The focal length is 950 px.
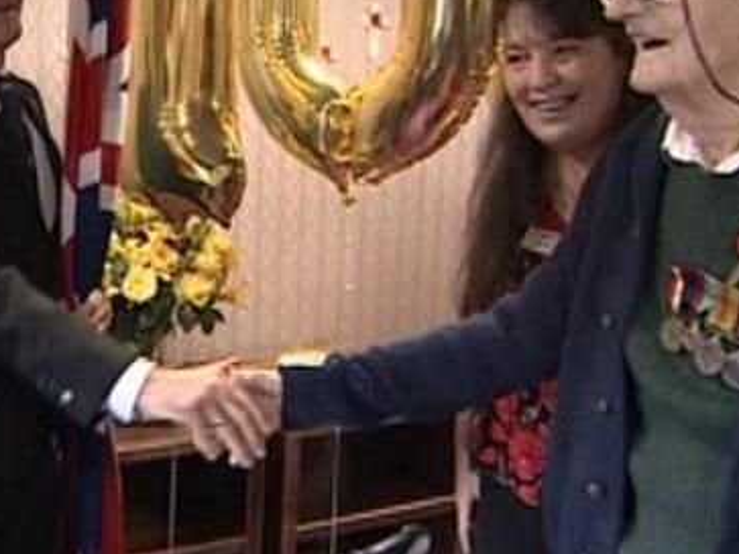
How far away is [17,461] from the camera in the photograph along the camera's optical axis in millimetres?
1304

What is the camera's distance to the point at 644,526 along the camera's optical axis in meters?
1.07

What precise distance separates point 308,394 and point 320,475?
109 cm

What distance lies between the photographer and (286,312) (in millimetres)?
2336

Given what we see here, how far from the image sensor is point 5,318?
1146 millimetres

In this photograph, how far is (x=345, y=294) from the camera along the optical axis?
2.42 m

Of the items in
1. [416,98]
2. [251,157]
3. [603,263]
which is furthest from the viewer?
[251,157]

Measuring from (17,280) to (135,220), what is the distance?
0.46 metres

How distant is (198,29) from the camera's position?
1.43 meters

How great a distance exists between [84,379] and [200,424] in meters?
0.15

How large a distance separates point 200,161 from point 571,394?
647 millimetres

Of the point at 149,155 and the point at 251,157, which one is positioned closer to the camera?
the point at 149,155

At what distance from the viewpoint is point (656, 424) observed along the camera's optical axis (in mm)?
1046

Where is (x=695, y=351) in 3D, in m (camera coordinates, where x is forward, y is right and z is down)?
(1.01, 0.29, 0.06)

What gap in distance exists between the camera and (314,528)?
224 cm

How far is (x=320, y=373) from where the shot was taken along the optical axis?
123 centimetres

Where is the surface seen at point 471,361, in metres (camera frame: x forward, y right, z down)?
(1.23, 0.11, 0.10)

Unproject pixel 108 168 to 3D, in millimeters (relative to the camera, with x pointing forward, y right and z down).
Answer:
(1237, -353, -146)

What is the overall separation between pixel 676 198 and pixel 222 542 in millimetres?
1400

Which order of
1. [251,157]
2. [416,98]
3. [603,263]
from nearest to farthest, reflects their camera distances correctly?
[603,263] → [416,98] → [251,157]

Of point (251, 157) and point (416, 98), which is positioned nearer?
point (416, 98)

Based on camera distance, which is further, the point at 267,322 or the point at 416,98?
the point at 267,322

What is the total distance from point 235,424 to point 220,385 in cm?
5
